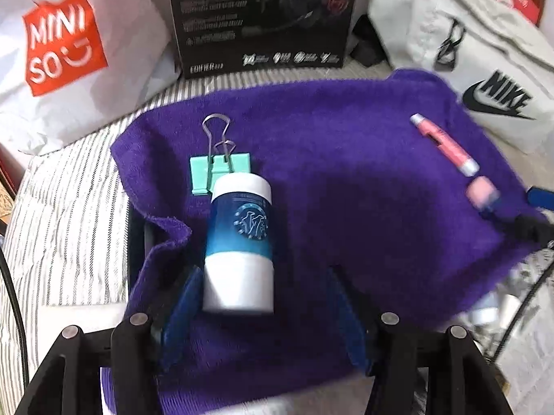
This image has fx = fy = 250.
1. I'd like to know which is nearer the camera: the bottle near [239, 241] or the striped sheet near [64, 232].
The bottle
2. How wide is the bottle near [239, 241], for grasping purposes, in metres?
0.032 metres
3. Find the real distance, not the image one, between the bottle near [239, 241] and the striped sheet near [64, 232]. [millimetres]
166 millimetres
